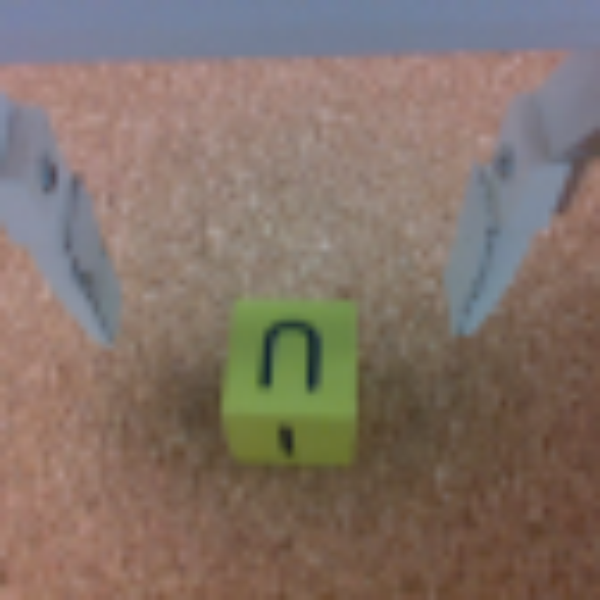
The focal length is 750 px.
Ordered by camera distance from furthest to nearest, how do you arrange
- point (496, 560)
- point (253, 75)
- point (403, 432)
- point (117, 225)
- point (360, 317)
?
point (253, 75)
point (117, 225)
point (360, 317)
point (403, 432)
point (496, 560)

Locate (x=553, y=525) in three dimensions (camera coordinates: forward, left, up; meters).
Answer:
(0.203, -0.066, -0.060)

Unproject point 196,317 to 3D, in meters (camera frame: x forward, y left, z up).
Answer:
(0.245, 0.036, -0.005)

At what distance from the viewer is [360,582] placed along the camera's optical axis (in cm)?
19.8

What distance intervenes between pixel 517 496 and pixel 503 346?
0.047 meters

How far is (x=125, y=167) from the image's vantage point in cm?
28.1

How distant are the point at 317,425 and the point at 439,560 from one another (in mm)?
50

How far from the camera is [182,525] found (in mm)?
208

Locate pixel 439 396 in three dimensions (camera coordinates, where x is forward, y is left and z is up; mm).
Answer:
(225, -39, -29)

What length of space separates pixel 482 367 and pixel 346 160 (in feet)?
0.312

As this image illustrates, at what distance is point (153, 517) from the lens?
0.210 metres

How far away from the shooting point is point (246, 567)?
0.660ft

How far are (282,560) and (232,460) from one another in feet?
0.105

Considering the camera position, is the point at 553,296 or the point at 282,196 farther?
the point at 282,196

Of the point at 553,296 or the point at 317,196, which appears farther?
the point at 317,196

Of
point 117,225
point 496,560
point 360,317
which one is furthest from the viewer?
point 117,225

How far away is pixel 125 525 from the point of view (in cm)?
20.9

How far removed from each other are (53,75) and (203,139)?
0.244 feet

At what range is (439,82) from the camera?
29.7 cm

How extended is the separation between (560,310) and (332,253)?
2.99 inches

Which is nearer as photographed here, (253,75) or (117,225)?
(117,225)

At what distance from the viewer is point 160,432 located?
22.4cm

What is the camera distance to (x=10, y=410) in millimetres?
230
